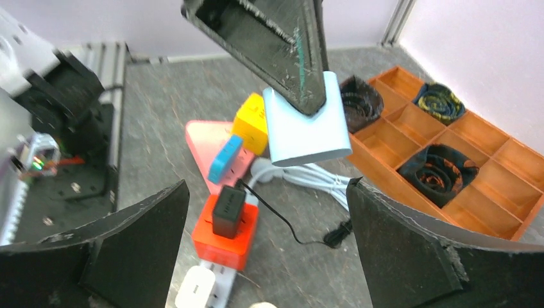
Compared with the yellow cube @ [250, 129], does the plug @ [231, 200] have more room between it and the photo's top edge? yes
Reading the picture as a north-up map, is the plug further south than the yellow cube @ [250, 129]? yes
